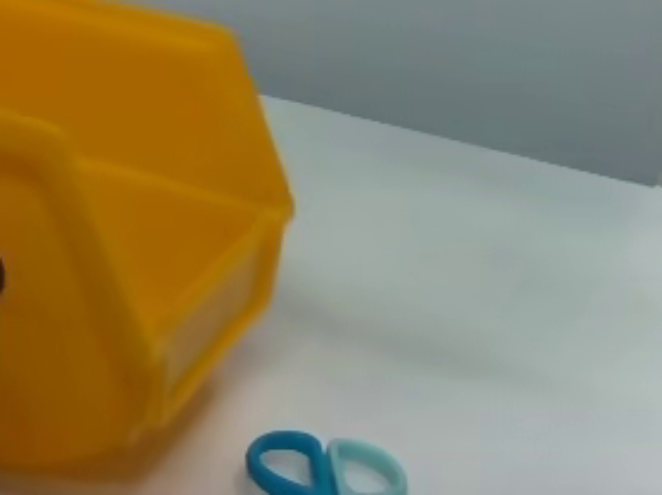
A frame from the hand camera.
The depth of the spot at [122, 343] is 41.7cm.
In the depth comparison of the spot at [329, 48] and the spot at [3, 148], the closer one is the spot at [3, 148].
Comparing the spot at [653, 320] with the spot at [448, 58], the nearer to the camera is the spot at [653, 320].
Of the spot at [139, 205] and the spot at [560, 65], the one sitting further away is the spot at [560, 65].
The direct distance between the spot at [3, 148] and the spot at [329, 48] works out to 53.3cm.
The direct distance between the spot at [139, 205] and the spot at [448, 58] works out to 41.9cm.
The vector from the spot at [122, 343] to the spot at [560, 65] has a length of 56.0cm.
